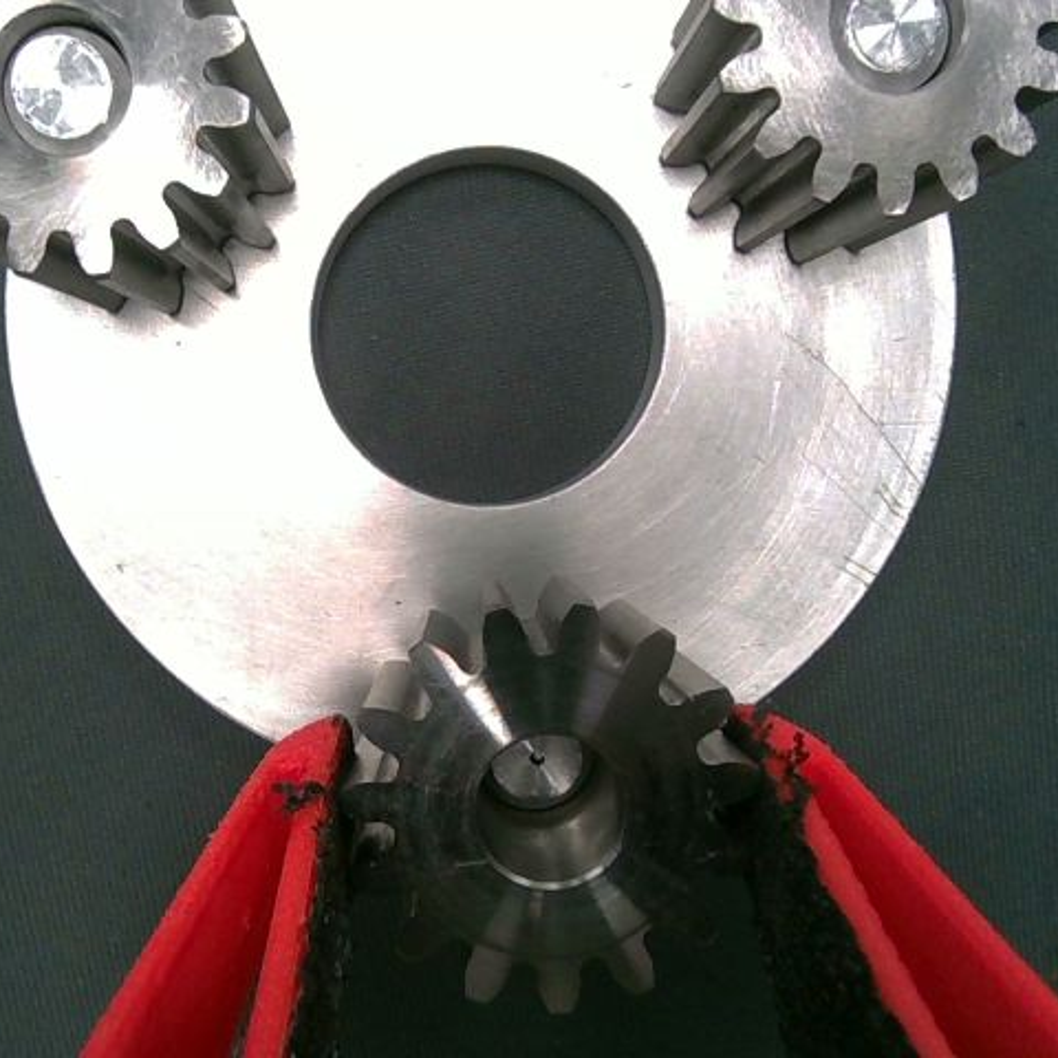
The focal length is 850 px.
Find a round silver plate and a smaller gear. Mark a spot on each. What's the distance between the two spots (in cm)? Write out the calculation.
Round silver plate: pixel (221, 512), depth ≈ 12.5 cm
Smaller gear: pixel (558, 787), depth ≈ 9.1 cm
Difference in the image plane ≈ 5.5 cm
Depth difference = 12.5 - 9.1 = 3.4 cm
Straight-line distance = √(difference in the image plane² + depth difference²) = √(5.5² + 3.4²) = 6.5 cm
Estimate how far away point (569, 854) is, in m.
0.09
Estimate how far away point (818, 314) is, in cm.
12.7
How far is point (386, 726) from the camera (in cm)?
8.3
